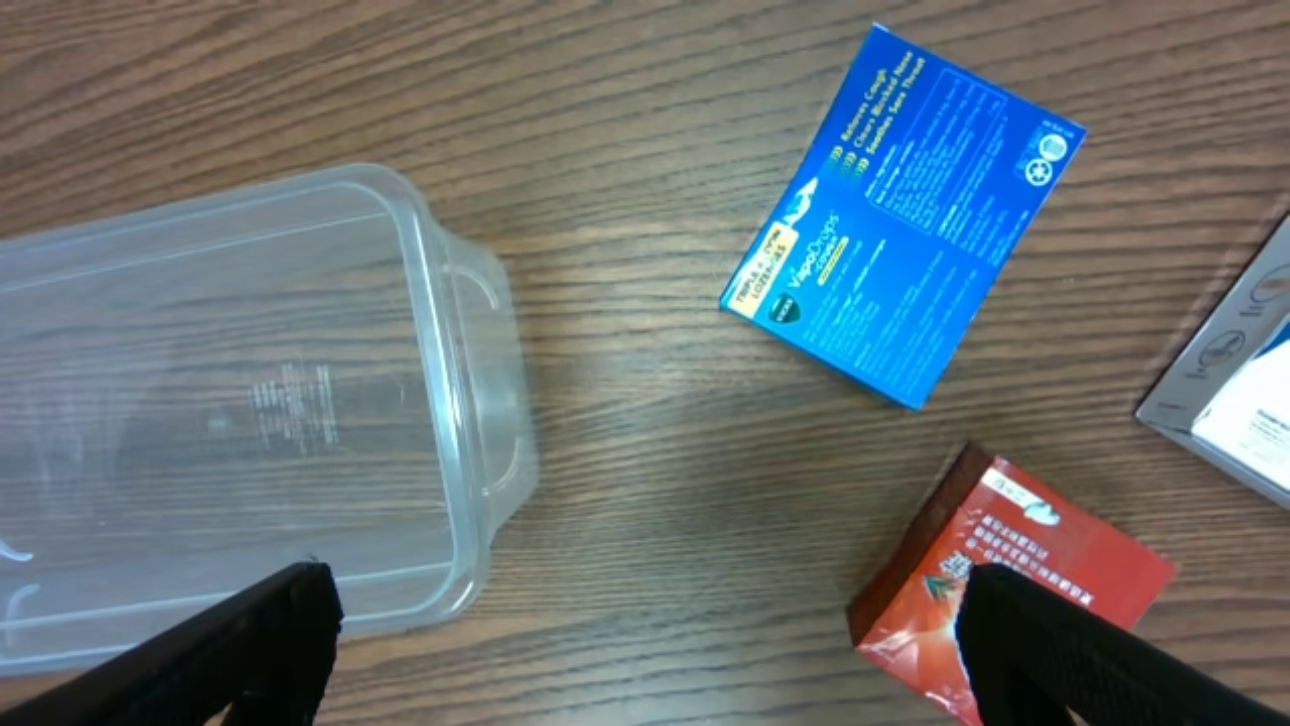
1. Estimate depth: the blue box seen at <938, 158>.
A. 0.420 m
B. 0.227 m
B
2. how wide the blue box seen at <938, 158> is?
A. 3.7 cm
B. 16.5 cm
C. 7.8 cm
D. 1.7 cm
C
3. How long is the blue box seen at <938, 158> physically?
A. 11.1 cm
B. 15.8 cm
A
